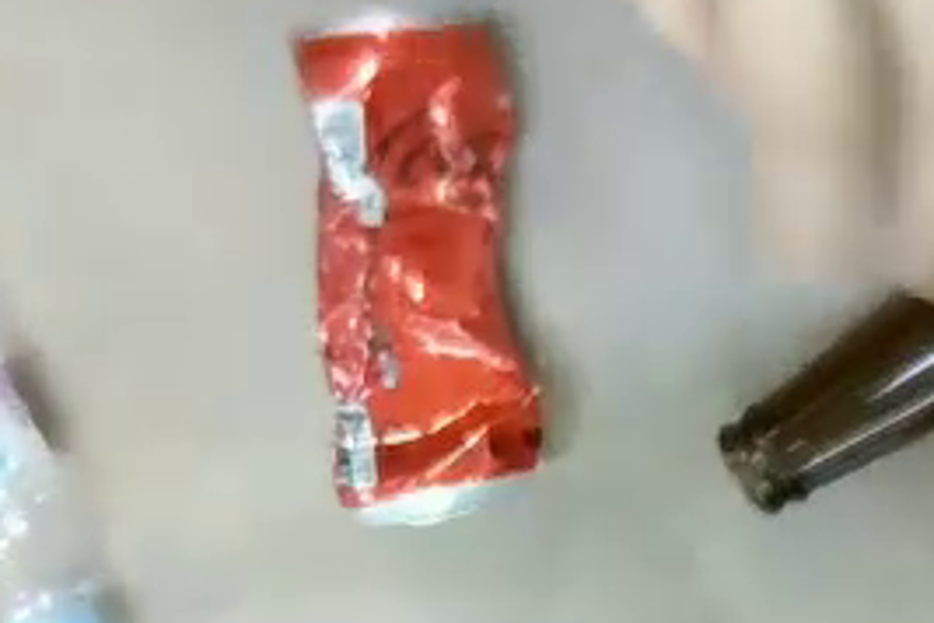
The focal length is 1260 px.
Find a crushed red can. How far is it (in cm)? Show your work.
Location: (439, 404)
Opposite edges: (399, 17), (443, 516)
Apparent span = sqrt((443 - 399)^2 + (516 - 17)^2) = 501 px
Physical span ≈ 12.4 cm
Distance from the camera = focal length * physical span / apparent span = 1260 * 12.4 / 501 = 31.2 cm
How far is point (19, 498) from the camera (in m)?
0.37
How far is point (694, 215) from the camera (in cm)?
32.6
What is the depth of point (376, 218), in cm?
30.6
